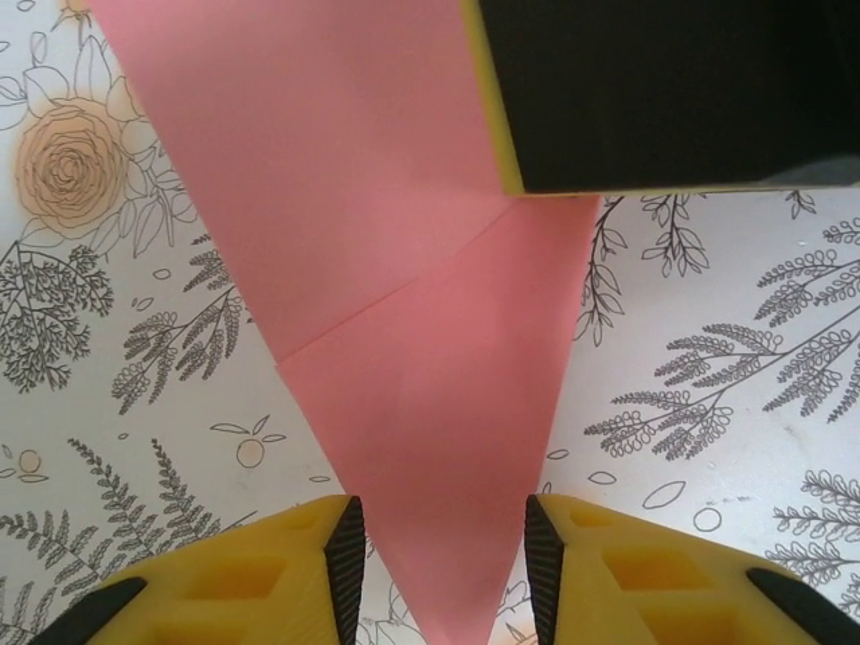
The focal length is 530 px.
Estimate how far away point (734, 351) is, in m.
0.125
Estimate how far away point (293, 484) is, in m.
0.144
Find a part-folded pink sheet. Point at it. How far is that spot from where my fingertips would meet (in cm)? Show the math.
Where the fingertips would meet: at (444, 514), depth ≈ 9.4 cm
Part-folded pink sheet: at (410, 294), depth ≈ 13.8 cm
Forward = object depth - fingertip depth = 13.8 - 9.4 = 4.4 cm
Right of the fingertips ≈ -0.8 cm
Down from the fingertips ≈ -4.2 cm
Total distance = sqrt(forward^2 + right^2 + down^2) = sqrt(4.4^2 + (-0.8)^2 + (-4.2)^2) = 6.1 cm
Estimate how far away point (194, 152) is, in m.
0.151
